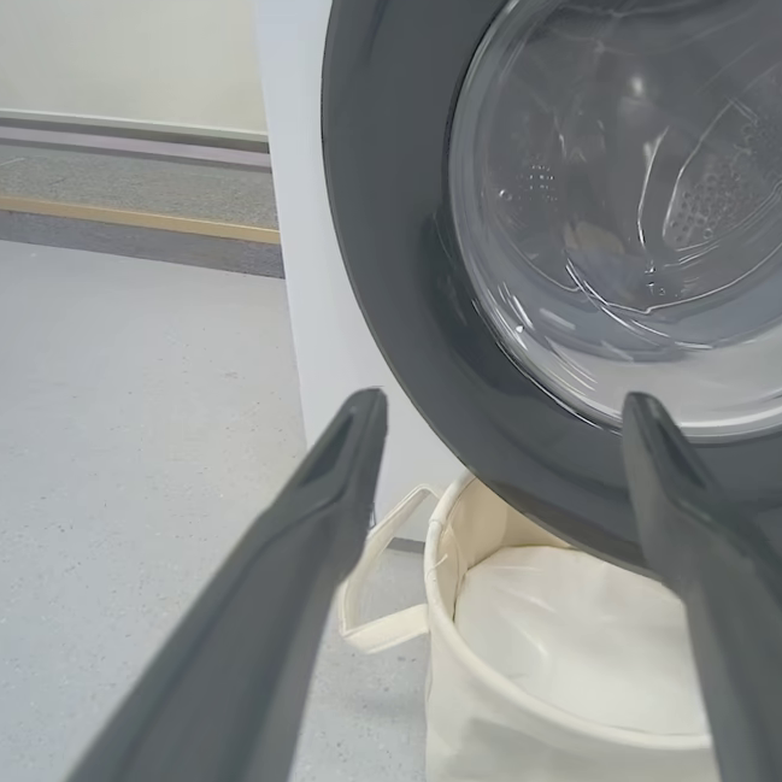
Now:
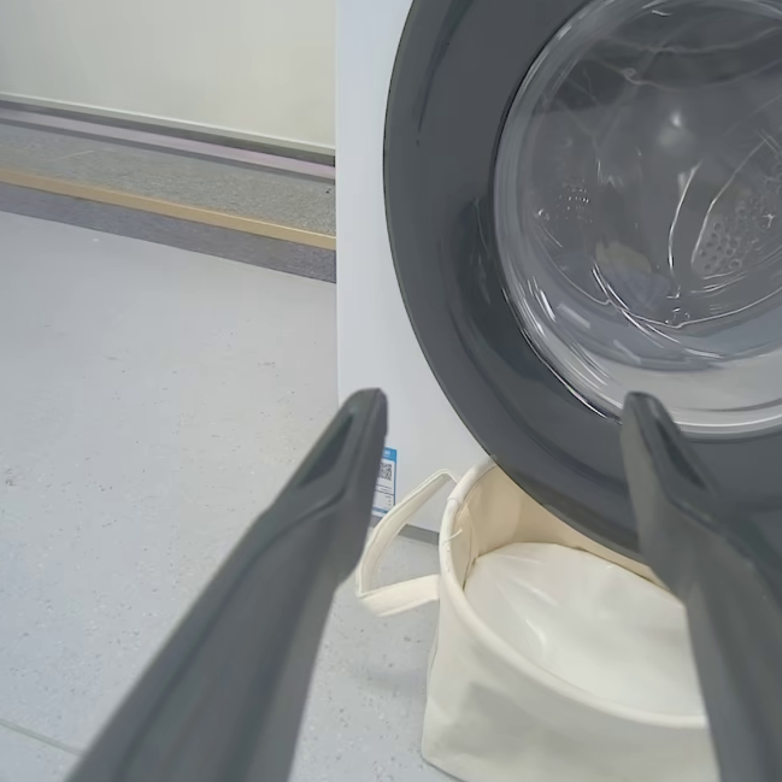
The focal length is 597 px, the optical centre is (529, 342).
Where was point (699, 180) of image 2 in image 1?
[666, 148]
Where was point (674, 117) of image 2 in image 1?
[635, 84]
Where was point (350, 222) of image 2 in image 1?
[293, 230]
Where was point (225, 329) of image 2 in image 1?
[181, 341]
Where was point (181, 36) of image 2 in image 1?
[102, 28]
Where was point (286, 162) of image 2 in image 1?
[227, 153]
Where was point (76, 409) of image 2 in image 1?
[26, 443]
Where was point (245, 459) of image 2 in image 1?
[213, 481]
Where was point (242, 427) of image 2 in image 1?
[207, 446]
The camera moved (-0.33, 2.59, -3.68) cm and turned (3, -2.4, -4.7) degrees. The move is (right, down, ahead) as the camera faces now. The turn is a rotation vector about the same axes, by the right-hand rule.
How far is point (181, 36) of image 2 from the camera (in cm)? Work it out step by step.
Same point in image 1: (102, 28)
Lens distortion: too large to triangulate
Depth by eye ≈ 131.0 cm
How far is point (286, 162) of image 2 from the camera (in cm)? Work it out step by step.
Same point in image 1: (227, 153)
Lens distortion: small
Without the rotation = (227, 153) rotated by (-3, 2.4, 4.7) degrees = (277, 168)
Disparity in x = 277 - 286 = -9 px, too small to triangulate
Depth by eye ≈ 141.4 cm
